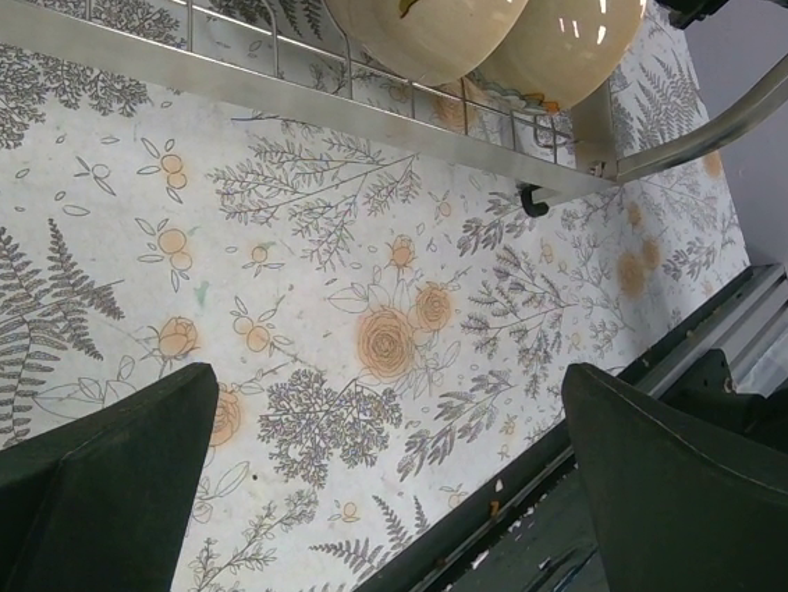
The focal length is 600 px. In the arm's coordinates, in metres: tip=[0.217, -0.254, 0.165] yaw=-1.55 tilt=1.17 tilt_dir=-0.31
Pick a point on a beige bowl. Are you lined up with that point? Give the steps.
Beige bowl: at (429, 7)
Where the gripper would land if lowered straight down: (185, 384)
Offset right in the image ≈ 0.049 m
Offset up in the image ≈ 0.147 m
Image right, in the arm's axes = (cos(yaw), sin(yaw)) = (cos(-1.55), sin(-1.55)) = (0.021, -1.000)
Image up, in the arm's axes = (-sin(yaw), cos(yaw)) = (1.000, 0.021)
Move = offset right × image right + offset up × image up = 0.049 × (0.021, -1.000) + 0.147 × (1.000, 0.021) = (0.148, -0.046) m
New position = tip + move = (0.217, -0.254) + (0.148, -0.046) = (0.365, -0.300) m
Distance to move = √(0.148² + (-0.046)²) = 0.155 m
Lined up (within 0.02 m)? 0.155 ≥ 0.02, so no
